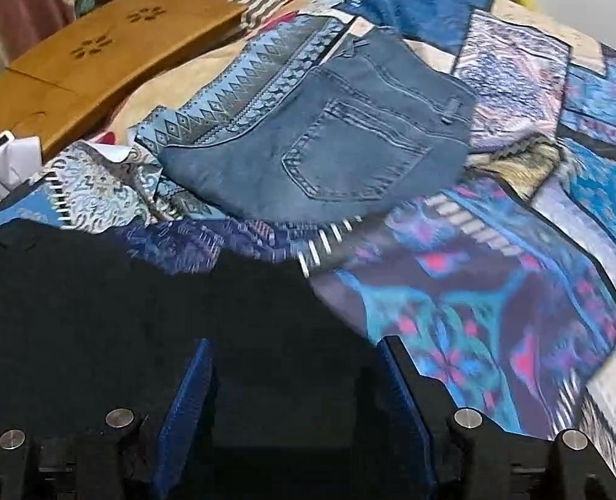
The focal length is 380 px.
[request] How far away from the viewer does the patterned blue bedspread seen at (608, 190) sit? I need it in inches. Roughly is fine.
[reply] That's 10 in.
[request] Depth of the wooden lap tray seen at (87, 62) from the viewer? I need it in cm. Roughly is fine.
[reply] Roughly 48 cm from the viewpoint.
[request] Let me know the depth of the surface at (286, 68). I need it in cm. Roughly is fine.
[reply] Its depth is about 43 cm.
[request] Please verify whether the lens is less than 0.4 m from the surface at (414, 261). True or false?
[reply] True.
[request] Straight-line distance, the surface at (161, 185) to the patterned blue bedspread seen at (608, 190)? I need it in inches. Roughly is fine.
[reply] It comes to 16 in.
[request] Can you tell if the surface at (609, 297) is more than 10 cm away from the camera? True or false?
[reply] True.
